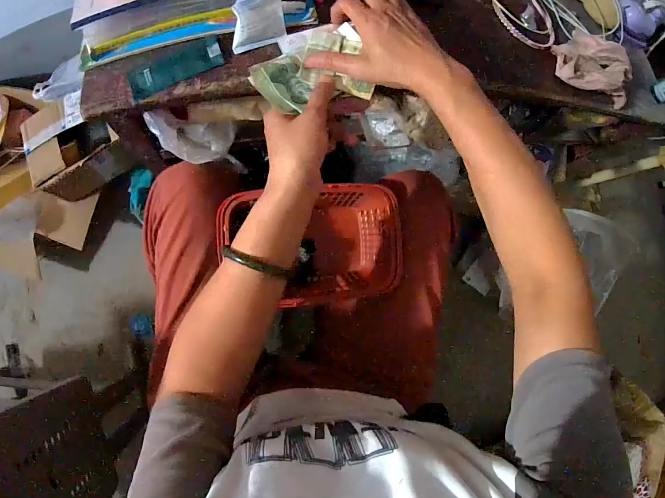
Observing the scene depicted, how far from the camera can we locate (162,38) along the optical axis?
28.6 centimetres

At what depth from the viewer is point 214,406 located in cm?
27.0

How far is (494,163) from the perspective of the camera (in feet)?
0.905

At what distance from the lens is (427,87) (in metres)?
0.283

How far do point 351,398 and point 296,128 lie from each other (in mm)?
335

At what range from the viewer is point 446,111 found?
283 millimetres

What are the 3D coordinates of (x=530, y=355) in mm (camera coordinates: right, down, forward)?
(159, 87, 245)

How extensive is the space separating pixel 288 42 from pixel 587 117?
0.642 metres

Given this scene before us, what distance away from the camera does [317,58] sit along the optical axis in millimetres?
309

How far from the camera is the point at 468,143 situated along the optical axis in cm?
28.4

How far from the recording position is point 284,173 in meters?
0.284

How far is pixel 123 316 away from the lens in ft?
2.708

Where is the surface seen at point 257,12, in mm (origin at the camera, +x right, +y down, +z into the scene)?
(-76, -231, 286)

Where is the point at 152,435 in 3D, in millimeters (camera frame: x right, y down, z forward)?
(-153, 156, 239)
